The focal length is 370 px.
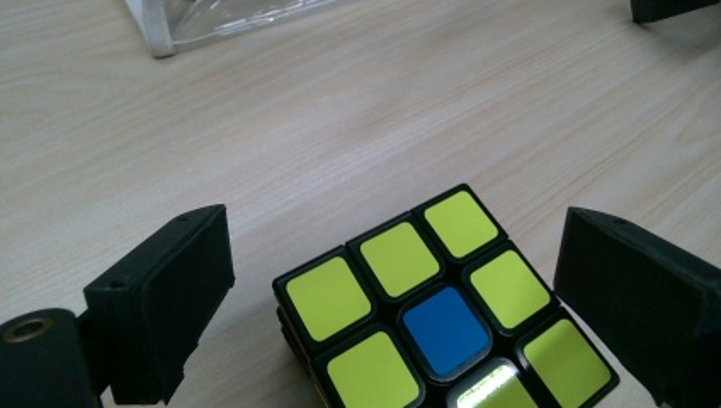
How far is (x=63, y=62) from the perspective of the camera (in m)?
0.178

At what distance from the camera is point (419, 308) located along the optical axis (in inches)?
3.23

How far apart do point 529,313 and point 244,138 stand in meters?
0.136

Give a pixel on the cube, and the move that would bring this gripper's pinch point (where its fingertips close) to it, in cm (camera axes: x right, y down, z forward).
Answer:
[446,301], offset (1.0, 1.5, -3.0)

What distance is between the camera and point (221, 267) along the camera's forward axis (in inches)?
3.35

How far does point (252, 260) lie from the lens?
14.1 cm

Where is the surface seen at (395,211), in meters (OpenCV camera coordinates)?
(0.015, 0.003, 0.157)

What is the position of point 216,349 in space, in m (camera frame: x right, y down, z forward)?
(-0.049, 0.050, 0.126)

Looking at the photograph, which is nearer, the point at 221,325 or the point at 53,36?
the point at 221,325

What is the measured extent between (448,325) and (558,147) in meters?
0.140

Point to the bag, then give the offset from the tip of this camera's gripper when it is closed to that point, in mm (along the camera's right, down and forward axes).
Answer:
(160, 26), offset (-107, -94, 64)

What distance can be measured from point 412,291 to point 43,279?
0.134 metres

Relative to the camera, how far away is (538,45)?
0.717 ft

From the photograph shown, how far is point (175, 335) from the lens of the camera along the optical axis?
0.068m

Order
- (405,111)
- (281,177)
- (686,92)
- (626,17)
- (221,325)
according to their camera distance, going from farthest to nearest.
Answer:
1. (626,17)
2. (686,92)
3. (405,111)
4. (281,177)
5. (221,325)

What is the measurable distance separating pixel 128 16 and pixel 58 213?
0.118 metres

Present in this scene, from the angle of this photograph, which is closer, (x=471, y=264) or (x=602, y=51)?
(x=471, y=264)

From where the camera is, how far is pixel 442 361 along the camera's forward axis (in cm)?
7.8

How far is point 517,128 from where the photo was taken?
0.608 ft
